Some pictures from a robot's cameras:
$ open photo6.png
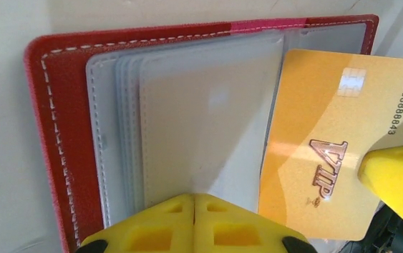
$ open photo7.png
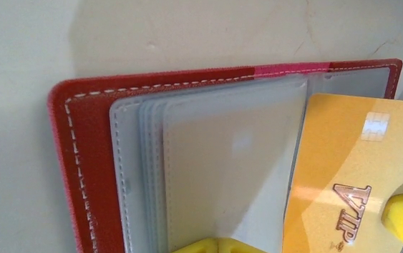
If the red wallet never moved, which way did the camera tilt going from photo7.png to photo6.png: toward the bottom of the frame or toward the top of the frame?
Toward the bottom of the frame
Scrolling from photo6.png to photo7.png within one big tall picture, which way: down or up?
Up
